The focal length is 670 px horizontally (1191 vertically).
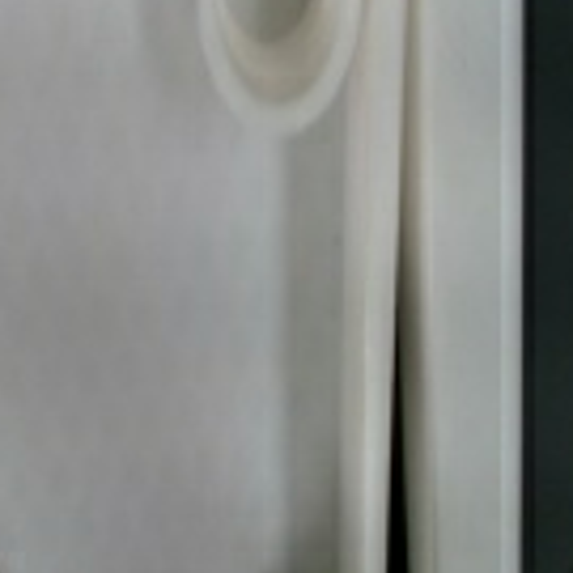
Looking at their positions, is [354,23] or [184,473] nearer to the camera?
[354,23]

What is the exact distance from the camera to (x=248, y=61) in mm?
147

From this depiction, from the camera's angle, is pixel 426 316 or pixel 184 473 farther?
pixel 184 473

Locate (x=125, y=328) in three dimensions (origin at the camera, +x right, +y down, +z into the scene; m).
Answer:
(-0.042, 0.006, 0.172)

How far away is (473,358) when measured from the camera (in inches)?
6.17

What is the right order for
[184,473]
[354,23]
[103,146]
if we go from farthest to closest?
[184,473] > [103,146] > [354,23]

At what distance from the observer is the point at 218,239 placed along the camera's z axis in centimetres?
17.0

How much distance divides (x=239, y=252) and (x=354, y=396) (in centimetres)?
3.6

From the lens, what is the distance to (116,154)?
162mm

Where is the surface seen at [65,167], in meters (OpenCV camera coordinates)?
(-0.054, -0.016, 0.161)

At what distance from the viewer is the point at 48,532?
18.3 centimetres

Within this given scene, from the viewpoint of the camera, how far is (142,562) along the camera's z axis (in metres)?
0.188

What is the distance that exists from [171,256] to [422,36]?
2.71 inches

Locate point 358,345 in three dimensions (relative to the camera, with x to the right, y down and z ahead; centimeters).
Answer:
(1.7, 0.8, 16.3)

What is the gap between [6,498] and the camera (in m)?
0.179

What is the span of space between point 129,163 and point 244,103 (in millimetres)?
40

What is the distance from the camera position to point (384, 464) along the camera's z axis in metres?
0.159

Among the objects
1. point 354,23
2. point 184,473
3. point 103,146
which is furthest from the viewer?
point 184,473

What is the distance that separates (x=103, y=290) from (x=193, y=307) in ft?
0.076

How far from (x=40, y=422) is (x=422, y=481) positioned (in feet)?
0.325

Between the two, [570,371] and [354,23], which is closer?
[354,23]

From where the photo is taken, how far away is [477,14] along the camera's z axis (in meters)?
0.139
